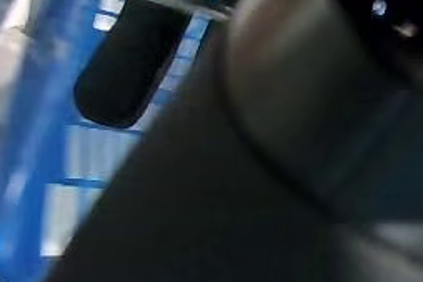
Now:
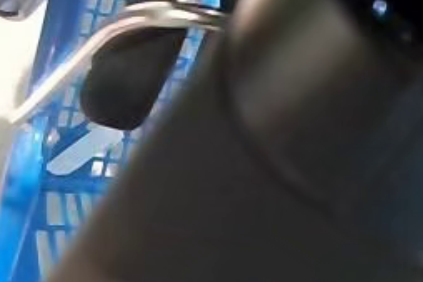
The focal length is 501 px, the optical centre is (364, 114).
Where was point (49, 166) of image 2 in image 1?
hidden
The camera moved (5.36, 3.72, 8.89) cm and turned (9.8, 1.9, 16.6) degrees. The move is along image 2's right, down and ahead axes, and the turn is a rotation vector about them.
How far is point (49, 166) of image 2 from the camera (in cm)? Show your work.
Match in image 1: hidden, so can't triangulate
Depth by eye ≈ 19.7 cm
